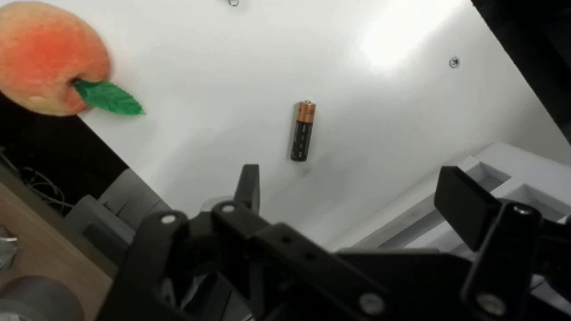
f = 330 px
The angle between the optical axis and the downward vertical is 16°.
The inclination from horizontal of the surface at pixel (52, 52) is 42°.
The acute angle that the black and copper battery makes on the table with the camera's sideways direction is 82°.
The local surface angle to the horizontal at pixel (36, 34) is 36°.
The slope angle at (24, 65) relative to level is 14°.
